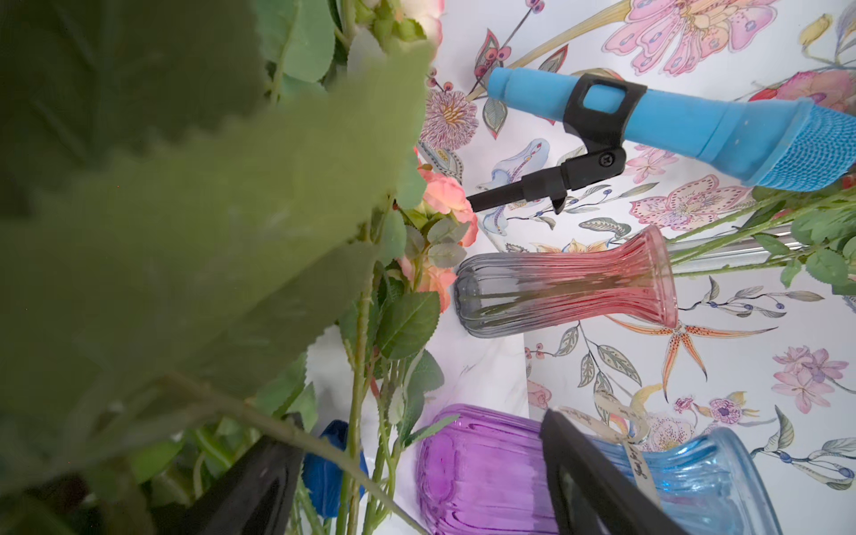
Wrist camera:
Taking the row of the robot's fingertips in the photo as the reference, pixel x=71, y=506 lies below it.
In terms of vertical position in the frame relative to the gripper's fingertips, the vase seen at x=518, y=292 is further up.
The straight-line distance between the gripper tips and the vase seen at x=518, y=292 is 11 in.
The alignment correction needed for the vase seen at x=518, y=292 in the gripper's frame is 4 in to the right and 4 in down.
